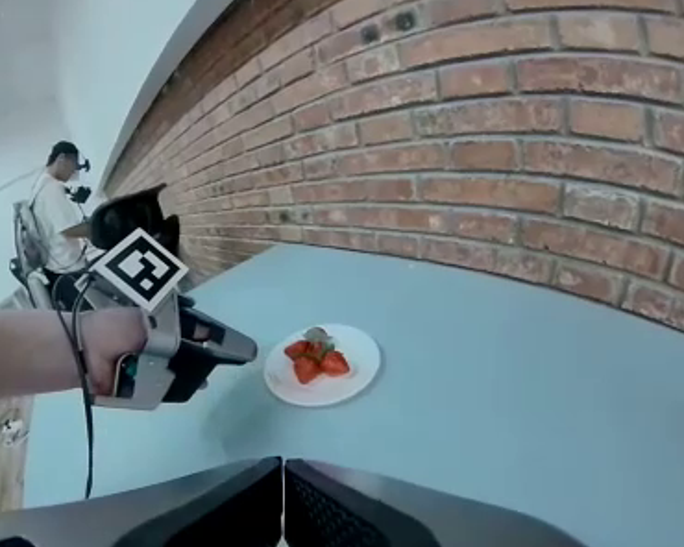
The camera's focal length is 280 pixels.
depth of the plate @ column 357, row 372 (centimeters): 32.5
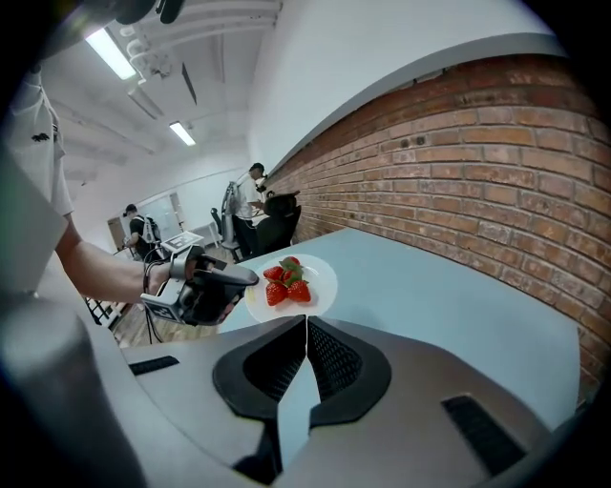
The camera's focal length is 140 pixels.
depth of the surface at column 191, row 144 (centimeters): 251.9
